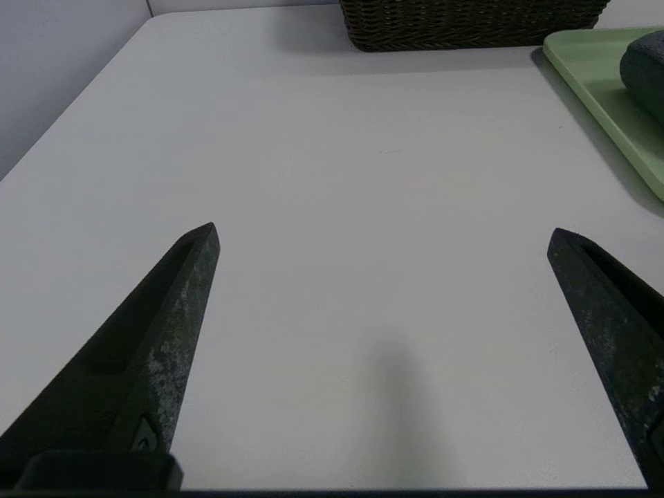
Question: i need the depth for the spot at (283, 128)
(Unit: centimetres) Leave out the unit.
Answer: 34.5

Question: The spot at (449, 314) vs the spot at (169, 290): how much deeper into the scene is the first? (Unit: centimetres) Leave out the unit.
Answer: 11.4

Question: From the camera, how far is the spot at (547, 289)? (Unit: centimetres) Leave out the unit.
Answer: 21.5

Question: What's the depth to the spot at (481, 283)? (Unit: centimetres) Leave out the unit.
Answer: 22.1

Question: Is the spot at (463, 375) farther from the camera than the spot at (173, 227), or is it the other way around?
Answer: spot at (173, 227)

